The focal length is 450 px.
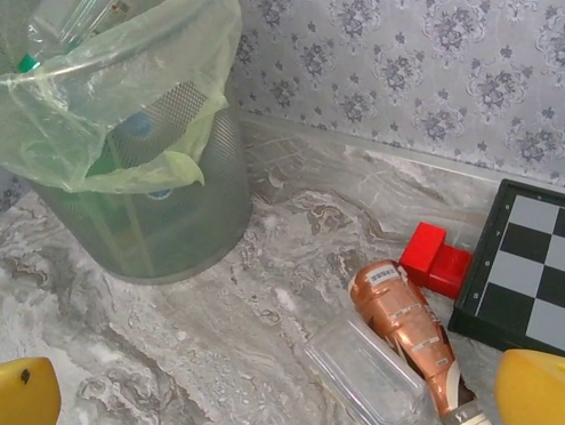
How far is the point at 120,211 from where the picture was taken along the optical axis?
0.404 m

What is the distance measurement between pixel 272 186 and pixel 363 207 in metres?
0.124

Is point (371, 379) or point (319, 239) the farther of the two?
point (319, 239)

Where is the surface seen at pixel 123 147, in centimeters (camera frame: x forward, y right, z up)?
(32.9, -11.8, 4.8)

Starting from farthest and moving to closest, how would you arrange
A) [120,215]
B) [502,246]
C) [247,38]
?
[247,38]
[502,246]
[120,215]

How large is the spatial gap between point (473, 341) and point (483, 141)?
266 millimetres

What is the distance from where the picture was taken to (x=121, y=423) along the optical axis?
40.8 cm

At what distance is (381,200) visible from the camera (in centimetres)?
55.3

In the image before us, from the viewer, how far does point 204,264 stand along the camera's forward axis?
50.5 cm

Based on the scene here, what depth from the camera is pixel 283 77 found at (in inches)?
25.69

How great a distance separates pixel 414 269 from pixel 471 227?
0.356 ft

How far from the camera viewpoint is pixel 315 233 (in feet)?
1.740

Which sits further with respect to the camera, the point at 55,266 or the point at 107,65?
the point at 55,266

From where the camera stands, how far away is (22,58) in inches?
18.06

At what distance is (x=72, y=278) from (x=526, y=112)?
1.860 feet

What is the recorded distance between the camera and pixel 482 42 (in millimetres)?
482

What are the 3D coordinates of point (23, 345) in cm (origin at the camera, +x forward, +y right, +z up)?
(47.6, -28.1, -14.5)

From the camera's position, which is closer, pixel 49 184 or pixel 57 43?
pixel 49 184

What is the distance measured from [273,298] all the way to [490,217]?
0.789 ft

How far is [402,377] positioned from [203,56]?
0.939 feet

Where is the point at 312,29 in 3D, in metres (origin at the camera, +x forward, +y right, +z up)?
(0.572, 0.038, 0.237)

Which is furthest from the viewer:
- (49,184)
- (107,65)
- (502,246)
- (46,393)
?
(502,246)

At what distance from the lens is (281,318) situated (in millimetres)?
461
